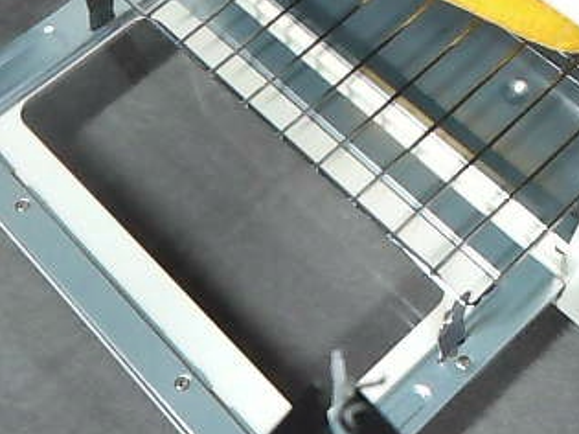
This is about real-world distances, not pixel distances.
A straight line from point (201, 411) to point (521, 232) would be 0.160 meters long.
A straight line from point (46, 45) to point (550, 164) would be 0.266 meters long.
A straight line from point (335, 8) to point (151, 50) would be 0.110 meters long.
